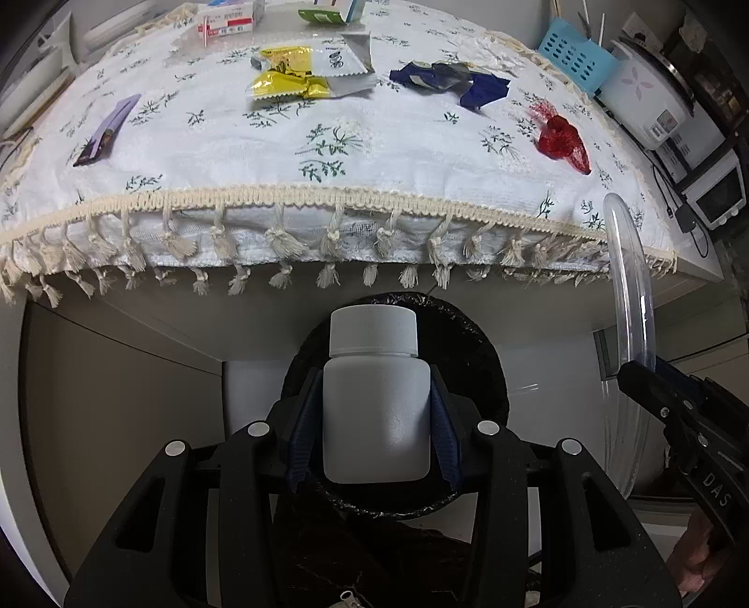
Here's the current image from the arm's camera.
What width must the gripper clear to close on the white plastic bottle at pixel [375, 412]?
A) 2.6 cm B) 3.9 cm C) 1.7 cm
B)
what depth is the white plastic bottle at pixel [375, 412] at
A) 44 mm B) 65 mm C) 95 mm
C)
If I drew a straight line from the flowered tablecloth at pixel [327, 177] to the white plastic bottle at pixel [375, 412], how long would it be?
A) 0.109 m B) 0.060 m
A)
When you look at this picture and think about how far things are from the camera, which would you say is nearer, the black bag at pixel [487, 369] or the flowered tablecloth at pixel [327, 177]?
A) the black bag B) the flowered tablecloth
B)
